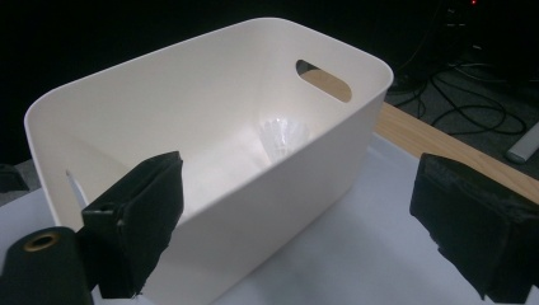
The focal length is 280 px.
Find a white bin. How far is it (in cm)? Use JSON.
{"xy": [187, 99], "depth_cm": 31.3}
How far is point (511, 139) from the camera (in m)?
1.253
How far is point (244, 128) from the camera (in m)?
0.387
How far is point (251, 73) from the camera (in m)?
0.350
